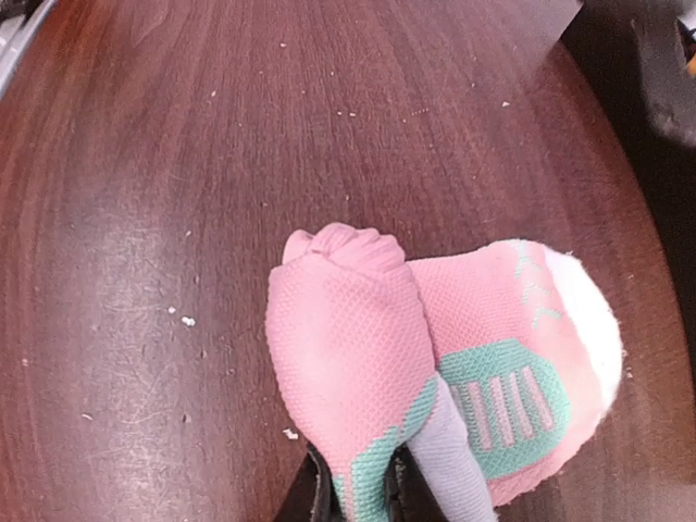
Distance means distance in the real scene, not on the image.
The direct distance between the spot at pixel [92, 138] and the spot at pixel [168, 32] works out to 7.8 cm.
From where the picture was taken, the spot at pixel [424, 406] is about 8.1 cm away.
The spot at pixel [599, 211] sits 17.3 cm from the camera.
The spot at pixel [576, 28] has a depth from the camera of 21.8 cm.
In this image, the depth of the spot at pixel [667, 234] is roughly 17.5 cm.
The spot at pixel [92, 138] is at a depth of 12.9 cm.
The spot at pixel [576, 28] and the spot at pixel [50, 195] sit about 35.9 cm from each other.
